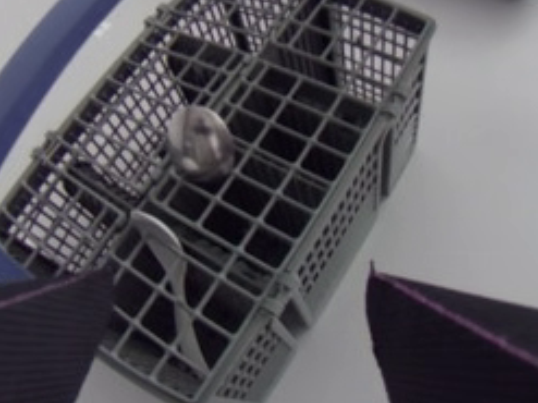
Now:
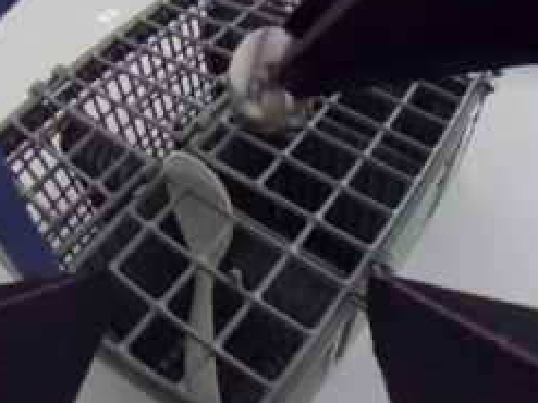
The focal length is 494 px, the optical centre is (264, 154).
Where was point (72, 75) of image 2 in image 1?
[60, 138]
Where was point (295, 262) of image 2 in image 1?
[223, 284]
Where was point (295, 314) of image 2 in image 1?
[227, 321]
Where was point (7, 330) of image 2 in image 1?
on the gripper
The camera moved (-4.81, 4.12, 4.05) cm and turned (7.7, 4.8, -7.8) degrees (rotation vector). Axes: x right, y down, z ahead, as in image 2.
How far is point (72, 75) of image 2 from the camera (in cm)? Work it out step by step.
Same point in image 1: (60, 138)
Lens distortion: too large to triangulate
Depth ~ 19.1 cm
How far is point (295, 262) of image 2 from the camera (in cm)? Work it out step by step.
Same point in image 1: (223, 284)
Lens distortion: small
With the camera's turn undone = (223, 284) rotated by (-7.7, -4.8, 7.8) degrees = (155, 350)
Parallax in x = 155 - 295 = -140 px
Pixels from centre = 155 - 264 = -109 px
Depth = (focal length * move right - pixels from centre * move ahead) / parallax = (494 * (-4.81) - (-109) * 4.05) / (-140) = (-2376.14 - (-441.45)) / (-140) = -1934.69 / (-140) = 13.8 cm
